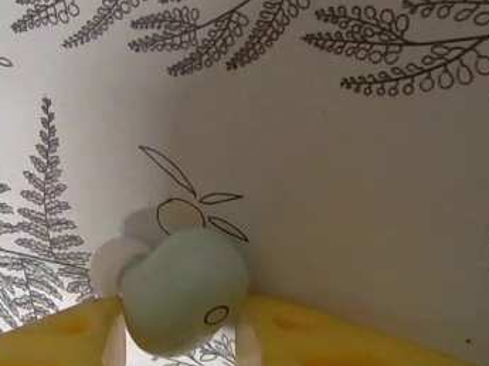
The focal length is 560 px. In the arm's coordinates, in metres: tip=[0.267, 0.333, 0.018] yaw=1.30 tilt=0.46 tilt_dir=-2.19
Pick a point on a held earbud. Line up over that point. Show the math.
Held earbud: pixel (184, 287)
Where the gripper would land: (181, 321)
Error right in the picture ≈ 0.002 m
Error up in the picture ≈ 0.010 m
Picture right, in the arm's axes = (cos(yaw), sin(yaw)) = (cos(1.30), sin(1.30)) = (0.267, 0.964)
Picture up, in the arm's axes = (-sin(yaw), cos(yaw)) = (-0.964, 0.267)
Move = error right * picture right + error up * picture up = 0.002 * (0.267, 0.964) + 0.010 * (-0.964, 0.267) = (-0.009, 0.005) m
New position = tip + move = (0.267, 0.333) + (-0.009, 0.005) = (0.258, 0.338) m
Length of the move = sqrt((-0.009)^2 + 0.005^2) = 0.010 m
Lined up to begin with (within 0.02 m)? 0.010 < 0.02, so yes
